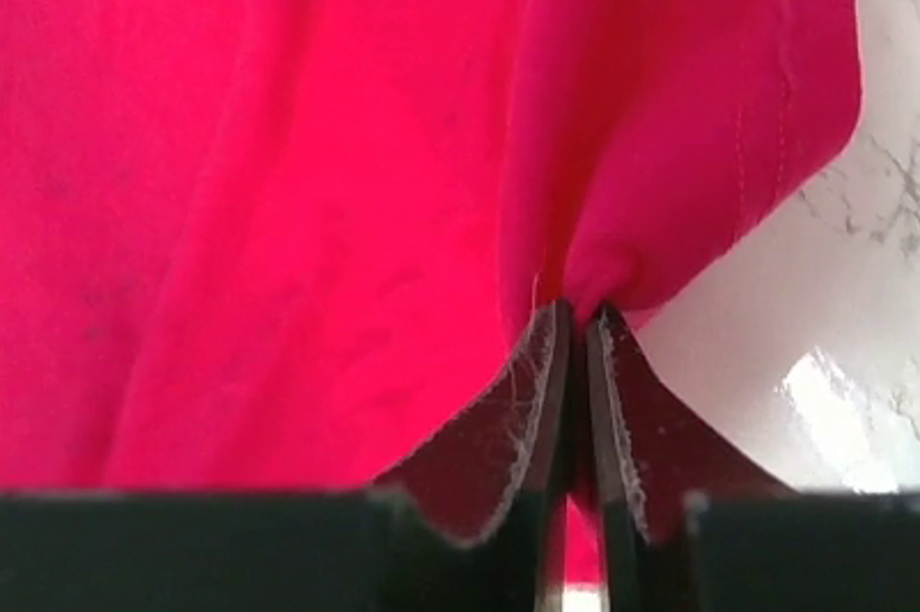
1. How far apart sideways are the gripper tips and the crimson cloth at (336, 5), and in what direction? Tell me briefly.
For the crimson cloth at (336, 5): 7.7 centimetres to the left.
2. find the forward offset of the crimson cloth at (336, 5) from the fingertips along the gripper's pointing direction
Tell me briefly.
Roughly 14.9 centimetres.
